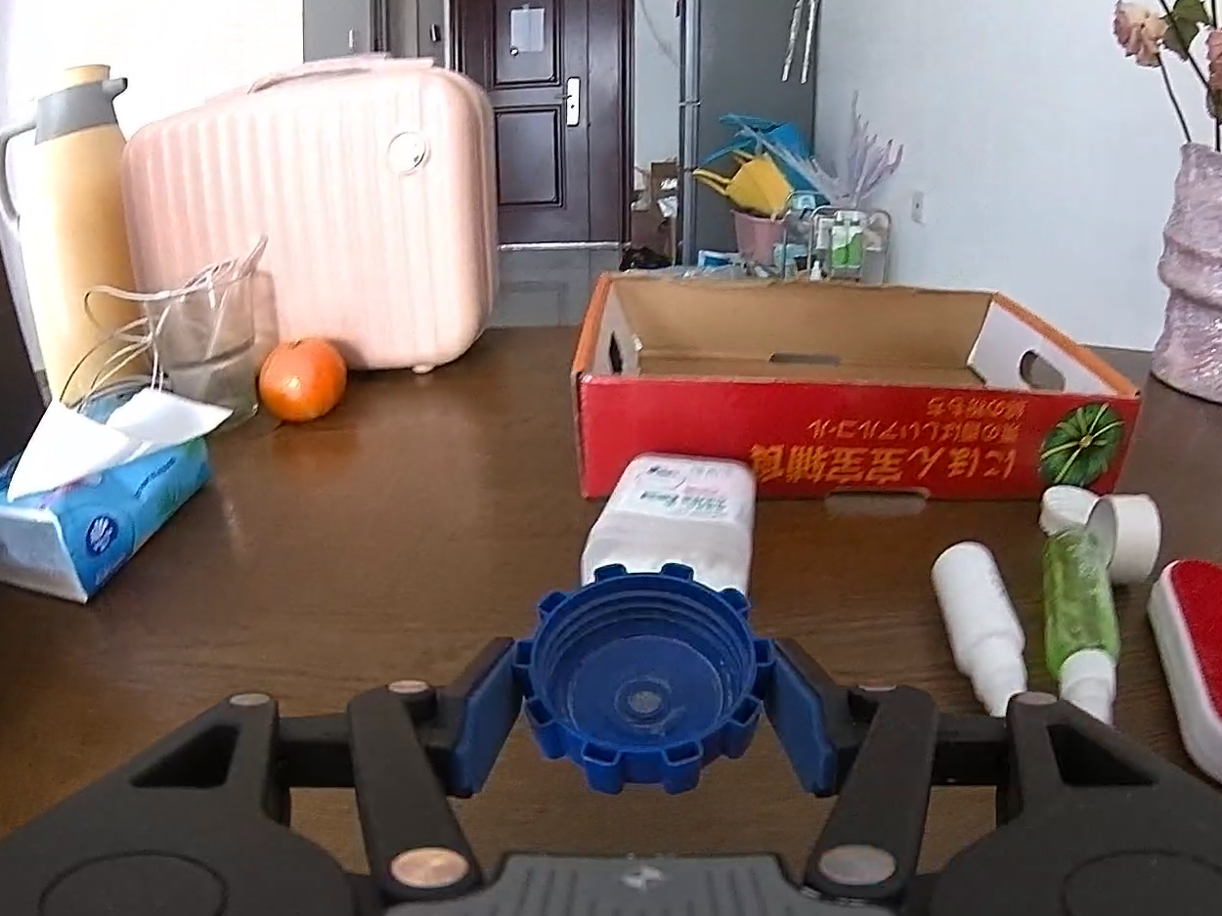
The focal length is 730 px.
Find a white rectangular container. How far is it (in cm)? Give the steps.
Pixel: (676, 524)
Edge pixels: (599, 517), (754, 529)
Size in the image = sqrt((754 - 599)**2 + (529 - 517)**2) = 155 px
Actual size ~ 6.3 cm
Distance from the camera = focal length * actual size / size in the image = 730 * 6.3 / 155 = 29.7 cm
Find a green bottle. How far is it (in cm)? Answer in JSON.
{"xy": [1078, 607], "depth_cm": 25.8}
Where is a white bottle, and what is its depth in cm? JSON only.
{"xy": [979, 622], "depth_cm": 26.2}
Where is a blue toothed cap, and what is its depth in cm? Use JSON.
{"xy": [646, 685], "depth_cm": 14.6}
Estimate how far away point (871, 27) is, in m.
1.971
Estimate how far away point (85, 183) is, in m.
0.446
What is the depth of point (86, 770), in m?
0.202
